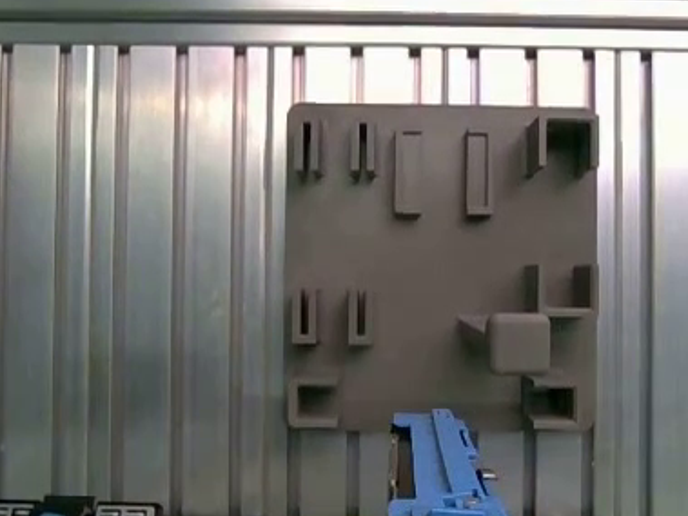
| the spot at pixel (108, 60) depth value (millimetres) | 503 |
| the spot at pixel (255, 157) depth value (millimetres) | 494 |
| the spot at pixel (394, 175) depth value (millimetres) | 474 |
